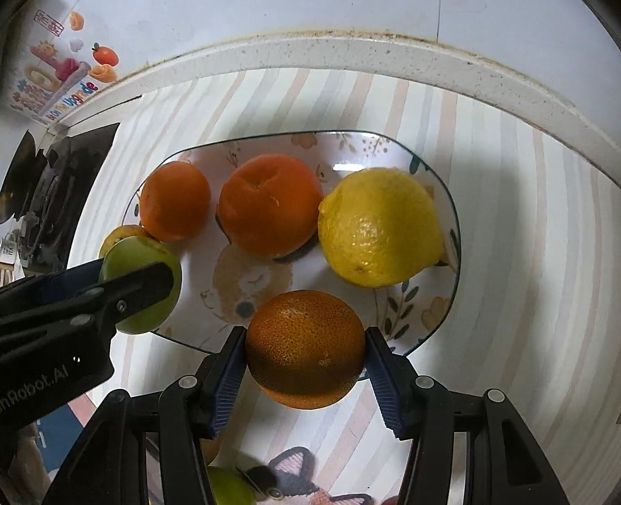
Comparing how far the surface at column 323, row 71 and the surface at column 146, row 191 are from the camera, the nearer is the surface at column 146, row 191.
When the surface at column 161, row 209 and the surface at column 116, row 195 are compared by camera distance, the farther is the surface at column 116, row 195.
The surface at column 260, row 350 sits 9 centimeters from the camera.
The range from the camera to the surface at column 515, row 288 is 14 centimeters.
The z-distance from the camera to the surface at column 147, row 221 is 16 centimeters.
